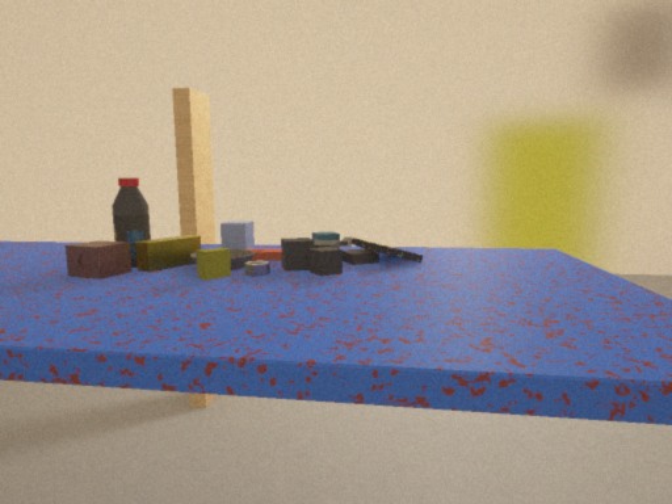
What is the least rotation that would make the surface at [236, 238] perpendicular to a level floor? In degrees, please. 0°.
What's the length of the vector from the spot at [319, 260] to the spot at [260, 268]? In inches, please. 3.3 inches.
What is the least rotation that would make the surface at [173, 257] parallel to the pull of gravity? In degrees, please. 0°.
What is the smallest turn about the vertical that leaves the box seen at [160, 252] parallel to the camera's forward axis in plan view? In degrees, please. 32°.
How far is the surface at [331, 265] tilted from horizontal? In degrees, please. 90°.
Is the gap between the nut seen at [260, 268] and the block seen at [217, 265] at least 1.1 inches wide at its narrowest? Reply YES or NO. NO.
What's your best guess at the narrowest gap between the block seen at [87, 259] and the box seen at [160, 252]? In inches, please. 0.4 inches.
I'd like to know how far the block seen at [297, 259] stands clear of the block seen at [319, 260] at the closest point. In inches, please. 0.5 inches.
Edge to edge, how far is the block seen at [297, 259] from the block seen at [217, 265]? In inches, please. 3.2 inches.
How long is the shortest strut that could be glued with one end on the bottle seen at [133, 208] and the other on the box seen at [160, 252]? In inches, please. 0.9 inches.
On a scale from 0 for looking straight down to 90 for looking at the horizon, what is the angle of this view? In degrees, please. 81°.
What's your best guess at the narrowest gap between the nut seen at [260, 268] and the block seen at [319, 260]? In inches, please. 2.2 inches.
